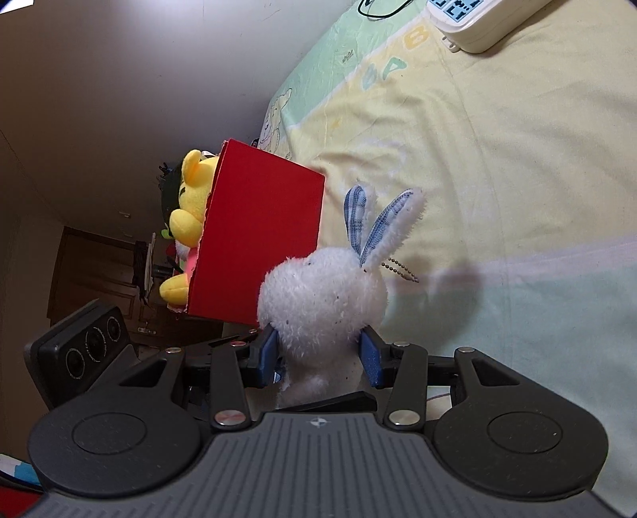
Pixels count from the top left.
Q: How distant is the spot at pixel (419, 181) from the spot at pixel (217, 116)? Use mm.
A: 818 mm
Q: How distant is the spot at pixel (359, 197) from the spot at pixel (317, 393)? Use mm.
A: 102 mm
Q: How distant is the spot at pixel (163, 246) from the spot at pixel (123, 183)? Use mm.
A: 414 mm
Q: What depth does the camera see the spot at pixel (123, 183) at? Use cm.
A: 127.5 cm
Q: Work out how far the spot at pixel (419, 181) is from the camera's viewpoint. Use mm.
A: 218 mm
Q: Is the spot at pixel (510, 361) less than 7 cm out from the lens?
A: No
